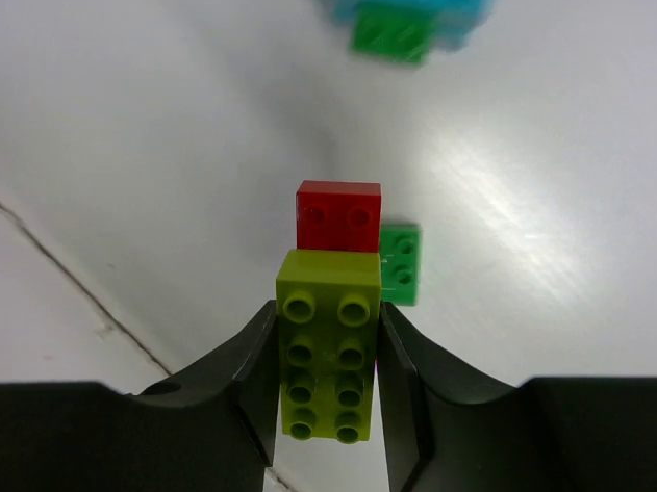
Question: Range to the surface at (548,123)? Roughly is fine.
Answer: 203 millimetres

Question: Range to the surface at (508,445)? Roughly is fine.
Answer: 43 millimetres

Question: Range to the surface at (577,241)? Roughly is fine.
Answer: 215 millimetres

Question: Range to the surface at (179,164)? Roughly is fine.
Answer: 240 millimetres

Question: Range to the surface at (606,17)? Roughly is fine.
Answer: 189 millimetres

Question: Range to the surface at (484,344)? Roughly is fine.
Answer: 237 millimetres

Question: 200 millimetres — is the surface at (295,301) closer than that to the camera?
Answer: yep

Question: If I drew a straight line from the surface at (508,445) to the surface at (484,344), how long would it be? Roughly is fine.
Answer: 210 millimetres

